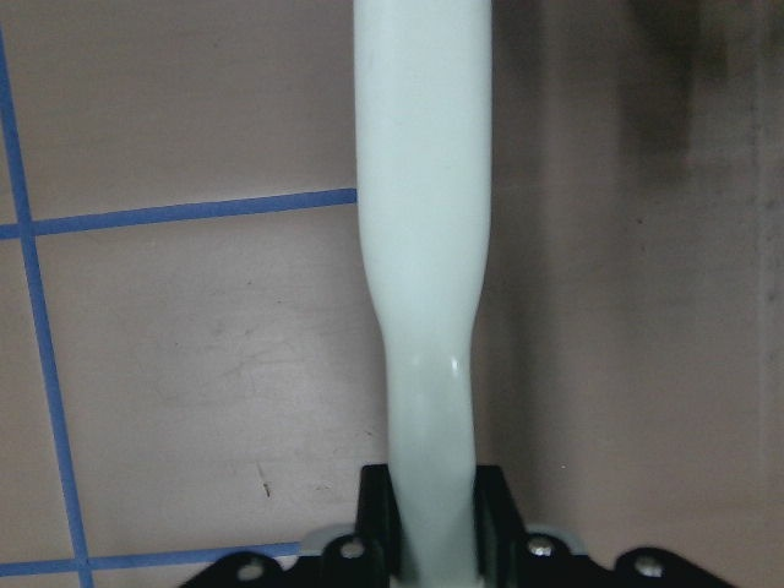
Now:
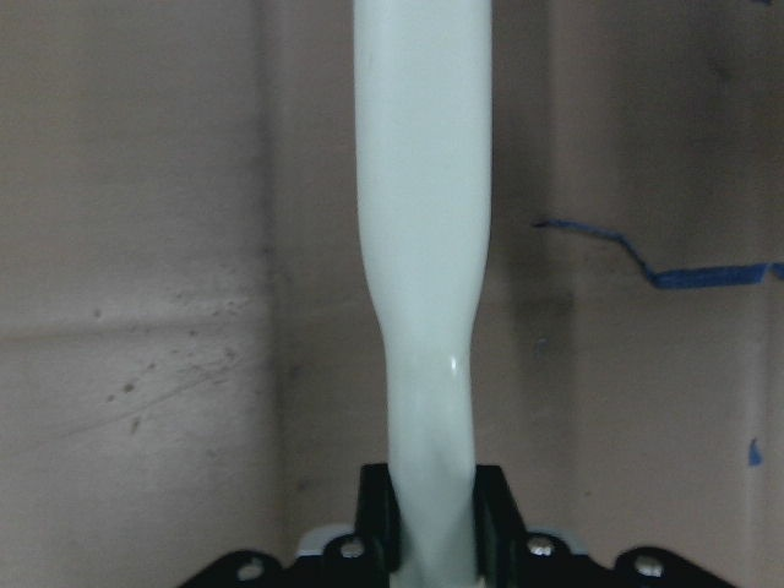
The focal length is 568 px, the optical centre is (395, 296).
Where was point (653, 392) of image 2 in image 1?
out of view
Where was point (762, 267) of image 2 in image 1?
out of view
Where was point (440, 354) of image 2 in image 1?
moved
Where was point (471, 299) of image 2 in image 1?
moved
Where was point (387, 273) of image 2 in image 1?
moved
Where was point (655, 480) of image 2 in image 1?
out of view
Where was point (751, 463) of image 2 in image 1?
out of view
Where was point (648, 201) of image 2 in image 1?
out of view
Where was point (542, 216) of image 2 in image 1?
out of view
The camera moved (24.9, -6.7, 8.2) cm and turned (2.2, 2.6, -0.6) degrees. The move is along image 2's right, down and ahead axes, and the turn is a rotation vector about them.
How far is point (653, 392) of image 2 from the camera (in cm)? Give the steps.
In image 1: out of view, so can't triangulate
Estimated depth ≈ 30.0 cm
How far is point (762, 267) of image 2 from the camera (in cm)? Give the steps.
In image 1: out of view, so can't triangulate
Estimated depth ≈ 29.6 cm
